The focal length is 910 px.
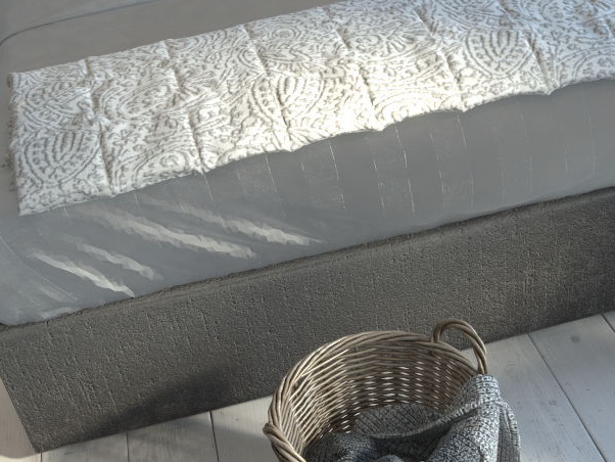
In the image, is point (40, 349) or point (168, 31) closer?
point (40, 349)

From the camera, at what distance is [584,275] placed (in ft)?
5.45

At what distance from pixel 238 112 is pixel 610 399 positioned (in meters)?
0.83

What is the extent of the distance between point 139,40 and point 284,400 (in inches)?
32.7

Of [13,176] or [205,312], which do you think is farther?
[205,312]

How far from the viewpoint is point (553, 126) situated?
1.45 metres

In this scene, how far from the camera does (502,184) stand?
1458mm

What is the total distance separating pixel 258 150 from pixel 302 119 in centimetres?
9

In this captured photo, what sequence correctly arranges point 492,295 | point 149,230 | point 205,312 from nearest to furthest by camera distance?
1. point 149,230
2. point 205,312
3. point 492,295

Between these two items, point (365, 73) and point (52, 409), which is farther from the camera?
point (52, 409)

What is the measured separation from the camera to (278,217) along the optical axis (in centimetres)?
143

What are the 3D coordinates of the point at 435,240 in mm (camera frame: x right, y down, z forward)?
(218, 16, 1537)

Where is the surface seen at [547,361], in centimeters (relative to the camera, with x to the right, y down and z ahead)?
(45, 25, 170)

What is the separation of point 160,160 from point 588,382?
0.87m

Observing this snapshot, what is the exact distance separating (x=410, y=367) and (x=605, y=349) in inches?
19.7

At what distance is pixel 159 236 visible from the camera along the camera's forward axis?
4.65 ft

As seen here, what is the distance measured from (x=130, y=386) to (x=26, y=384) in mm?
172

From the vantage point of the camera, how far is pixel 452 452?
1165 millimetres

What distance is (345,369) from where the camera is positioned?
1.41 m

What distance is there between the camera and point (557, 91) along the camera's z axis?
147cm

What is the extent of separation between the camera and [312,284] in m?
1.54

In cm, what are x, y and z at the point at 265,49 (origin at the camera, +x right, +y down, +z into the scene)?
(-7, -31, 153)

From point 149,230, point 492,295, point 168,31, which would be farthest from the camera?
point 168,31
